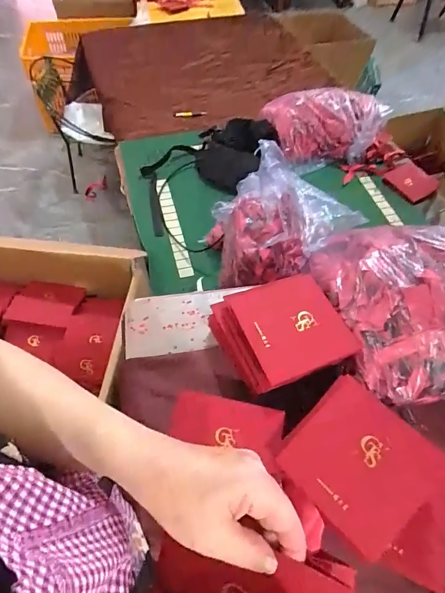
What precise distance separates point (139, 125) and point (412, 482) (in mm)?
1471

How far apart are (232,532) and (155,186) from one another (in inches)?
43.66

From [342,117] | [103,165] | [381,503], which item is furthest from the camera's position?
[103,165]

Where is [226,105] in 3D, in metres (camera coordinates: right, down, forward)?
(0.016, -0.753, 1.535)

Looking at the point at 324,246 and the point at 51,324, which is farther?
the point at 51,324

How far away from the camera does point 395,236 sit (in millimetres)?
614

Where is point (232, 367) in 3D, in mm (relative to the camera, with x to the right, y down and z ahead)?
(16, 105, 576)

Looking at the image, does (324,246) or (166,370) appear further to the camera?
(324,246)

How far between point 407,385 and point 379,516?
17.8 cm

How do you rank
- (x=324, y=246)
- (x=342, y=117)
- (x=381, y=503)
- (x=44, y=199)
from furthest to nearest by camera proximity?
(x=44, y=199) → (x=342, y=117) → (x=324, y=246) → (x=381, y=503)

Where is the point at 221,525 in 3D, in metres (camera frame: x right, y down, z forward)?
(-0.001, 0.144, 0.245)

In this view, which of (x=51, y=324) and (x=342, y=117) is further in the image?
(x=342, y=117)

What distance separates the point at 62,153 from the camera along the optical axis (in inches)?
85.33

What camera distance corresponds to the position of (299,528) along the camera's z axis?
0.831 feet

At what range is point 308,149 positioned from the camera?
1303 mm

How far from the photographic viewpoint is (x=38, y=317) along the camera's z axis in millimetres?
873

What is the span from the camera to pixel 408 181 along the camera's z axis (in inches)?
49.50

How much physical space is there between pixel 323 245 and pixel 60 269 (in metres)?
0.611

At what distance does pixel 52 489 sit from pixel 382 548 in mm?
353

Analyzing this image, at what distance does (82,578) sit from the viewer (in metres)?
0.198

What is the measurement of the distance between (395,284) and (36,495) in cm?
50.4

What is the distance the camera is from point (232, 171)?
1233 mm

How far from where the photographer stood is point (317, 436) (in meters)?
0.469
